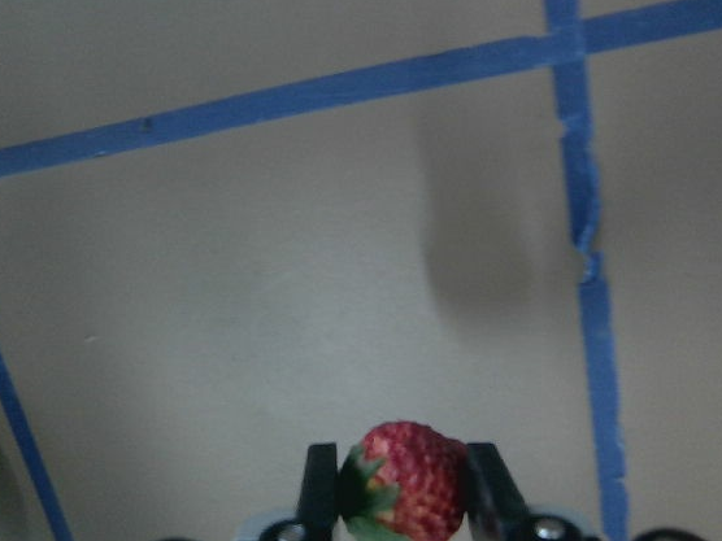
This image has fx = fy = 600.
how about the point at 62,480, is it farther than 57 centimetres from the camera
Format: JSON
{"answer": false}

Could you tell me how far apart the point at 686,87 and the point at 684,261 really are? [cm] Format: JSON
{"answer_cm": 5.2}

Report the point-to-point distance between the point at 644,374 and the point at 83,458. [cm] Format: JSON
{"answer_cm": 22.6}

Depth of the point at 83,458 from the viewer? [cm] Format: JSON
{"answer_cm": 25.9}

